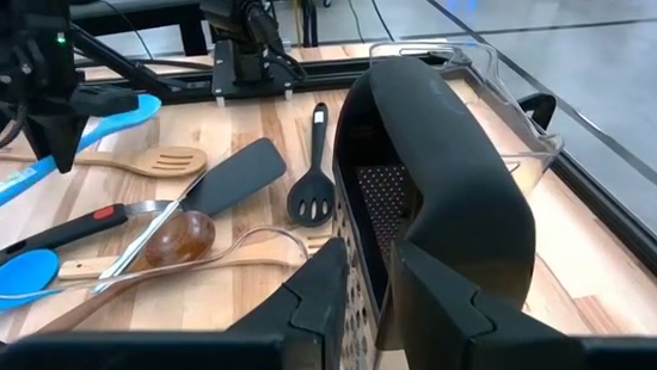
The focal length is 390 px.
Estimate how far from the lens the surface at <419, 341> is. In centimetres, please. 7.8
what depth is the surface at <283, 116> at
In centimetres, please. 58.8
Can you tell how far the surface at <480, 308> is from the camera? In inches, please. 2.5
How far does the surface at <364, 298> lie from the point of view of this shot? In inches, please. 6.3
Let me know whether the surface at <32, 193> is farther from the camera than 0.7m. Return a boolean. false
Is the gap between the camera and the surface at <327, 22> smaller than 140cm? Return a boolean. false
